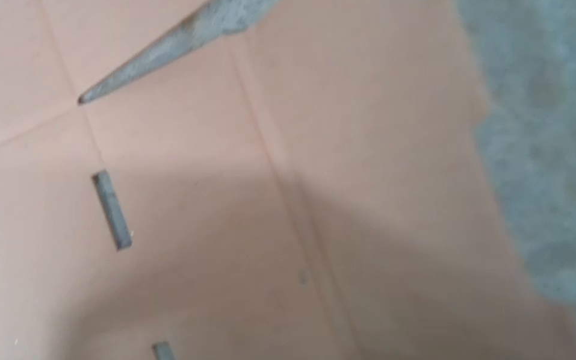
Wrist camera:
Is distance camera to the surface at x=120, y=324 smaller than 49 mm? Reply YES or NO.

NO

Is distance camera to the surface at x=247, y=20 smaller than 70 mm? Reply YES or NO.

NO

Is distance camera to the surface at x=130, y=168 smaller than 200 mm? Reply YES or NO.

YES

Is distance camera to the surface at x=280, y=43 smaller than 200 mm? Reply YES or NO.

YES

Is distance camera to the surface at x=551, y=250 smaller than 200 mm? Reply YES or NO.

YES

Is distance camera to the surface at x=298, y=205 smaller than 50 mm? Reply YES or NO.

NO

